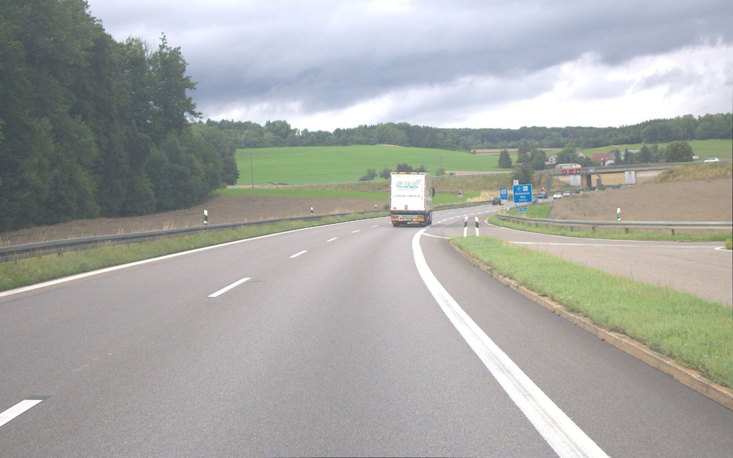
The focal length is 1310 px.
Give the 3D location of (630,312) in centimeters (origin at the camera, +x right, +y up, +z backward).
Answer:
(318, -104, -1560)

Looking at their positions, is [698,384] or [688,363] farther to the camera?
[688,363]

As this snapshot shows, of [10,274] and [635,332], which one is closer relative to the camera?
[635,332]

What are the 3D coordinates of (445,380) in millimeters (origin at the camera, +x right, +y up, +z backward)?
(730, -1391, -11740)

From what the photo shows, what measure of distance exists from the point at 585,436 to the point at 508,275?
62.0ft

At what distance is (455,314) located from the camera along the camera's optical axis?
18749 millimetres

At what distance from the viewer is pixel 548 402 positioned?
1044 centimetres

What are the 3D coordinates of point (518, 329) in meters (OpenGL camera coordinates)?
(1.97, -1.33, -16.68)

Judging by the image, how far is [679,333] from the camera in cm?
1275

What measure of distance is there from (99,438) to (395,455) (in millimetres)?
2033

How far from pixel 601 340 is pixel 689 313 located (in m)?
1.38

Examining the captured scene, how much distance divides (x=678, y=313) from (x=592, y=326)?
1257 mm

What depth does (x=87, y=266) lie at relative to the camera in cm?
3017

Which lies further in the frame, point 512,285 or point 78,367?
point 512,285

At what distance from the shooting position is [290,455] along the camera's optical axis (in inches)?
316

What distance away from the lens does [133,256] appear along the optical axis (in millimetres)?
35323

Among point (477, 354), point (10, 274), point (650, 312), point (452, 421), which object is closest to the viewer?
point (452, 421)

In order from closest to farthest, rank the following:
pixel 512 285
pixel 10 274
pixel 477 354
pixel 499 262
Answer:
1. pixel 477 354
2. pixel 10 274
3. pixel 512 285
4. pixel 499 262

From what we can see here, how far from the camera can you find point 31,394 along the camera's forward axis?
422 inches

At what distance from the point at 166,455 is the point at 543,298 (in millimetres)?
14268

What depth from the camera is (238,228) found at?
57.9 m

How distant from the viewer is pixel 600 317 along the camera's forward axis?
54.3 feet

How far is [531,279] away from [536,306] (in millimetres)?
3830
